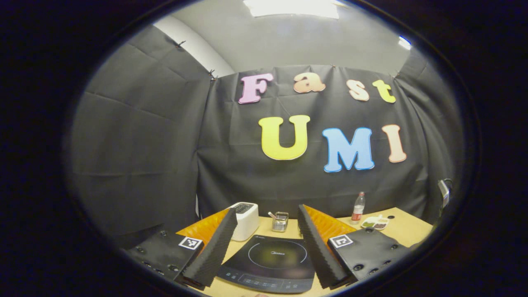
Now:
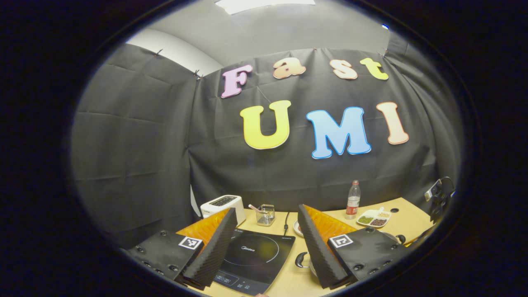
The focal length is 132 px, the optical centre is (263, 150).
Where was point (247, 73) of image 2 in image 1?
[267, 82]
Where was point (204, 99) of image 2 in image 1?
[220, 102]
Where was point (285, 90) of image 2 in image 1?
[304, 105]
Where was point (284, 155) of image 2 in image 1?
[299, 167]
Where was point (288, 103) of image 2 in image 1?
[307, 118]
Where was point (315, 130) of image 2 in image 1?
[329, 146]
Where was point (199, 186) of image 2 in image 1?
[206, 191]
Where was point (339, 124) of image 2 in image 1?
[350, 143]
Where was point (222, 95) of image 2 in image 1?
[240, 101]
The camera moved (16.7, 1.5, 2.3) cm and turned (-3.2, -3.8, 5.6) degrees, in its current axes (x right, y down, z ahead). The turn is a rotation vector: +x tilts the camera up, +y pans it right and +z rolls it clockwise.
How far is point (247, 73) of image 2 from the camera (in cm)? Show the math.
Same point in image 1: (267, 82)
Lens distortion: too large to triangulate
Estimated depth: about 94.8 cm
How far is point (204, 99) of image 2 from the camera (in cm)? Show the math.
Same point in image 1: (220, 102)
Lens distortion: too large to triangulate
Estimated depth: about 105.9 cm
